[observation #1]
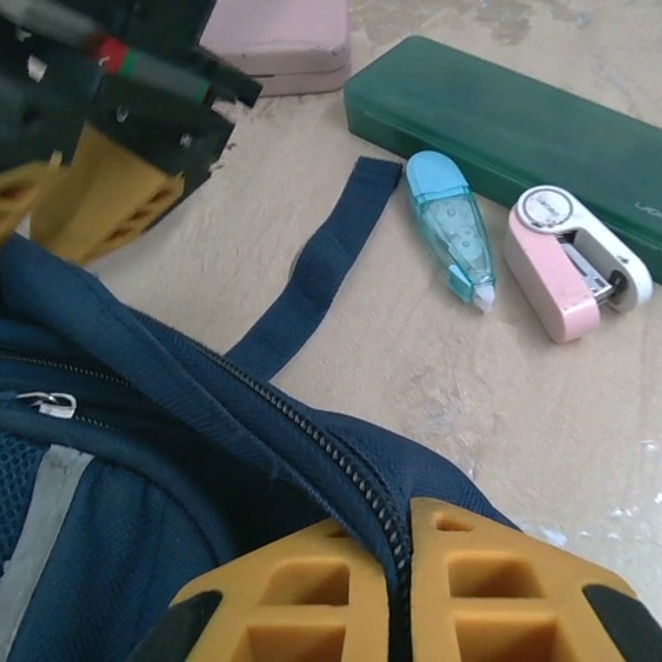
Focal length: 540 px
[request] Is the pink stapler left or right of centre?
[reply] right
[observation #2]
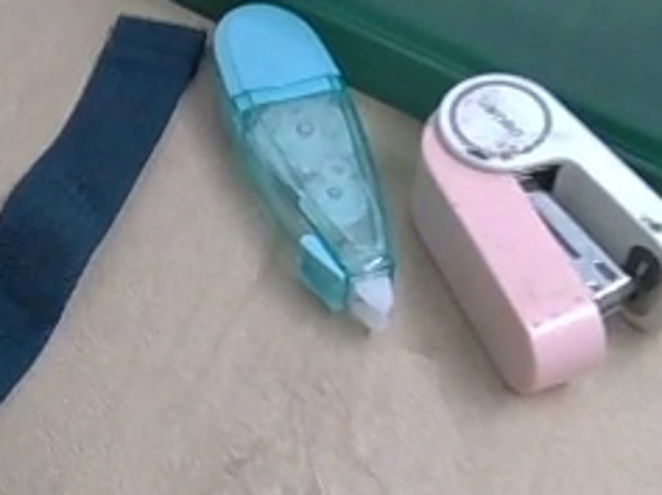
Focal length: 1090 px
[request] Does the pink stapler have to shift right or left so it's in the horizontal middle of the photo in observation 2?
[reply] left
